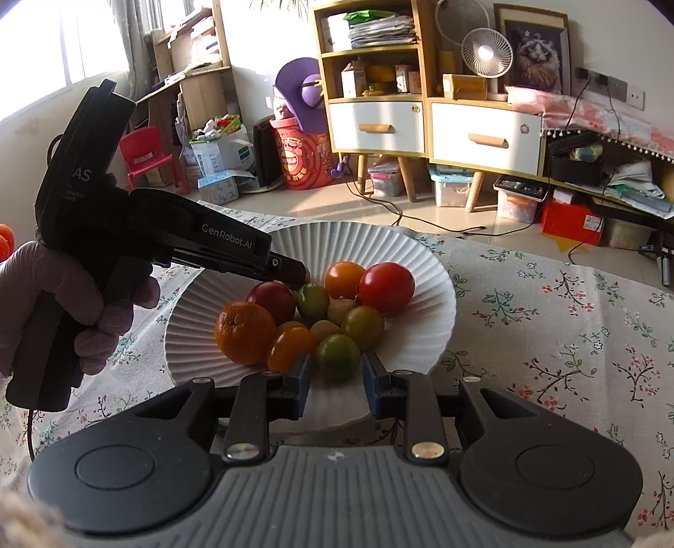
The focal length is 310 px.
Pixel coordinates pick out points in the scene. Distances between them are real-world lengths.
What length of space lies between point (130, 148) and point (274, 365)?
6.629 feet

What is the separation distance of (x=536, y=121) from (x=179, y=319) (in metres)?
0.976

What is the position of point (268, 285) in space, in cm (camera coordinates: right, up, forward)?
(-4.7, 0.1, 22.2)

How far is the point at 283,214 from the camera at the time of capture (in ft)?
3.885

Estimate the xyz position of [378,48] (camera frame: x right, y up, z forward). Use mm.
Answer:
(139, 758, 782)

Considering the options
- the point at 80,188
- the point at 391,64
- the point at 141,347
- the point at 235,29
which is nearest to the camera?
the point at 80,188

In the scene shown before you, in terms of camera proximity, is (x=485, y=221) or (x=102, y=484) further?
(x=485, y=221)

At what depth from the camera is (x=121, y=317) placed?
0.141 metres

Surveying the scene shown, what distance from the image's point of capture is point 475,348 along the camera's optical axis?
0.202 metres

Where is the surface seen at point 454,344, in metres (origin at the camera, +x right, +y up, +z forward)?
(0.085, -0.041, 0.209)

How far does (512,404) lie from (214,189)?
150.3 cm

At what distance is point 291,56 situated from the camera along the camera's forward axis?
1.179m

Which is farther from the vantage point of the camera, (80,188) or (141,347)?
(141,347)

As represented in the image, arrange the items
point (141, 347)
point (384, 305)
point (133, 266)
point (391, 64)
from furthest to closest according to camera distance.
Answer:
point (391, 64) → point (141, 347) → point (384, 305) → point (133, 266)

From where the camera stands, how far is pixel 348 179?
1282 millimetres

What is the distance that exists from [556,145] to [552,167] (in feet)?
0.241

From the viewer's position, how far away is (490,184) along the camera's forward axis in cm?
94.6

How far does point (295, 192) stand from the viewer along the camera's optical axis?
4.381 ft

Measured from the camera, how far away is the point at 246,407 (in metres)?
0.074

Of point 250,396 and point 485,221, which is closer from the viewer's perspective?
point 250,396

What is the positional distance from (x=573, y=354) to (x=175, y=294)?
0.372m

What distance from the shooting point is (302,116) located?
44.01 inches

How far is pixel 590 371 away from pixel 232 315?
0.248m
